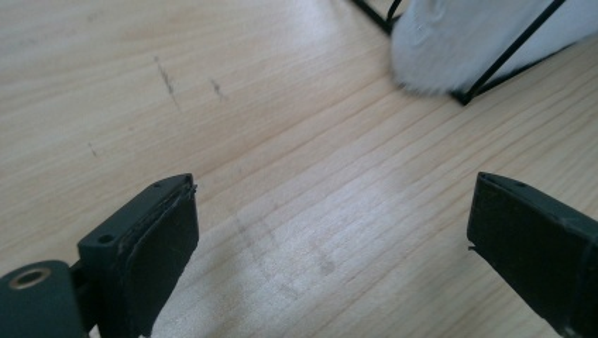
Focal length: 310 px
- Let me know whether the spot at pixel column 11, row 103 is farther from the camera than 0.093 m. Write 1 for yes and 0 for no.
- 1
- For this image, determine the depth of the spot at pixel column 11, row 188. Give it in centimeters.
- That's 13.3 cm.
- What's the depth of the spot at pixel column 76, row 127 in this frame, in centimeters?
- I'd say 14.7 cm.
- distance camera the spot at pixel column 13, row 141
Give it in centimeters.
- Depth: 14.4 cm.
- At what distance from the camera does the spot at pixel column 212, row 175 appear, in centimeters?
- Depth: 13.4 cm.
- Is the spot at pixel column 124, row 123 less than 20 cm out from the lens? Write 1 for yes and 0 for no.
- 1
